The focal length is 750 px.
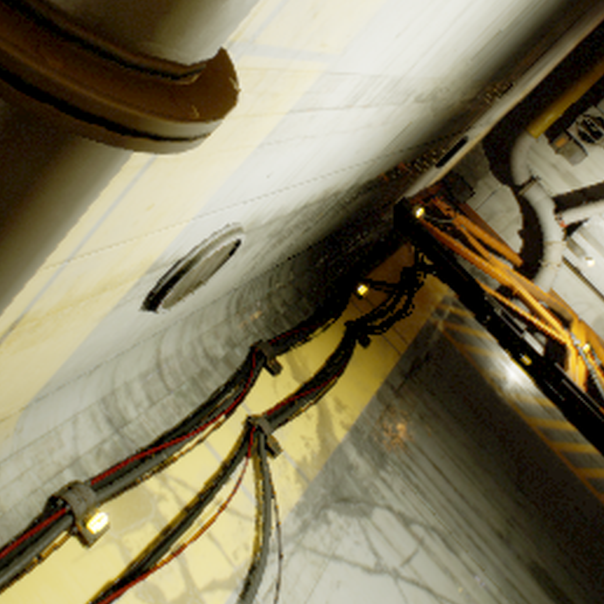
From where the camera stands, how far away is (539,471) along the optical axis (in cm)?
1082

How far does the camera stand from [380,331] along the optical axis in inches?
404

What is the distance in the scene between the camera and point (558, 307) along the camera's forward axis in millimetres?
18350

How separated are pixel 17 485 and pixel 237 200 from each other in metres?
2.28

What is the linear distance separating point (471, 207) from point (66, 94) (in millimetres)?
18976

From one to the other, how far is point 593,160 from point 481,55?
12.0m

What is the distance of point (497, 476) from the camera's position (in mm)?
9831

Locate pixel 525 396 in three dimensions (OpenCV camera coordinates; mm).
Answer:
(3513, 1371, 12399)

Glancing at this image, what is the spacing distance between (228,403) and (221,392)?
120 mm

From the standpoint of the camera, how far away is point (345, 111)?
4.66m

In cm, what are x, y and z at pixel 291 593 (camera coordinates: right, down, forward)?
(-9, 209, 611)

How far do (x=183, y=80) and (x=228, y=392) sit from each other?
612 cm

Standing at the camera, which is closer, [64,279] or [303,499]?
[64,279]

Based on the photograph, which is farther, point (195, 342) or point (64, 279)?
point (195, 342)

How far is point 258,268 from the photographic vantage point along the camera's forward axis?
298 inches

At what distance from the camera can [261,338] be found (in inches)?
319

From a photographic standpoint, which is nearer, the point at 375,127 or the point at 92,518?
the point at 92,518

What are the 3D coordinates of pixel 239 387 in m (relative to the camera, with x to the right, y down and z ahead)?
(-0.58, 0.72, 7.17)

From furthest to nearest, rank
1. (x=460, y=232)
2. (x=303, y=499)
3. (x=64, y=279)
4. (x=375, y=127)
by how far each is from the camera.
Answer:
(x=460, y=232)
(x=303, y=499)
(x=375, y=127)
(x=64, y=279)

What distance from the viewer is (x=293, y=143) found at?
4366mm

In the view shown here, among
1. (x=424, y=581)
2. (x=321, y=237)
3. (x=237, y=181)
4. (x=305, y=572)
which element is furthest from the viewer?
(x=321, y=237)

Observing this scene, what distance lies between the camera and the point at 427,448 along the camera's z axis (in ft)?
29.7

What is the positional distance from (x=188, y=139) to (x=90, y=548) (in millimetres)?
4625
